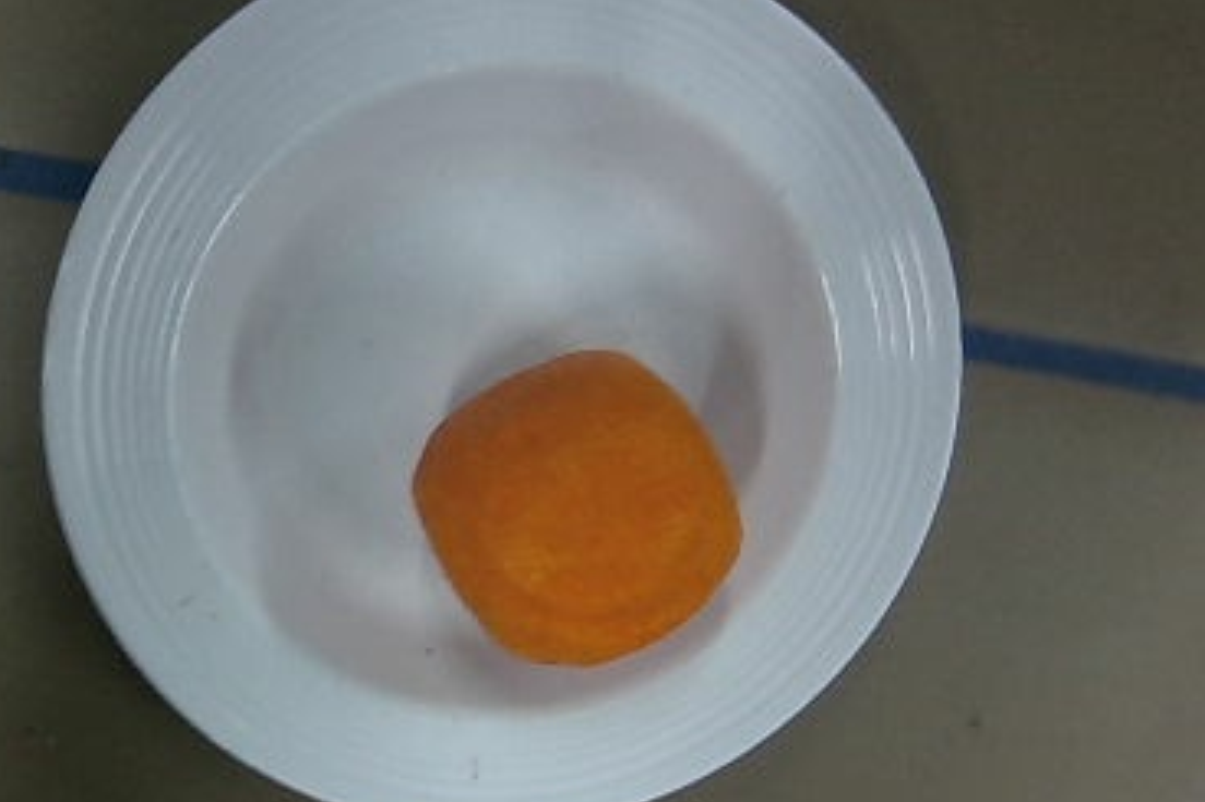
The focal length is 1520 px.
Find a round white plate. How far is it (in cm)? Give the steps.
Pixel: (486, 148)
Opposite edges: (47, 374), (957, 374)
Span in the image = 957 − 47 = 910 px
Physical span ≈ 22.1 cm
Distance = focal length × physical span / span in the image = 1520 × 22.1 / 910 = 36.9 cm
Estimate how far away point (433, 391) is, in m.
0.388
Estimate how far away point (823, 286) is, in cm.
37.2
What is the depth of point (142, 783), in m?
0.414
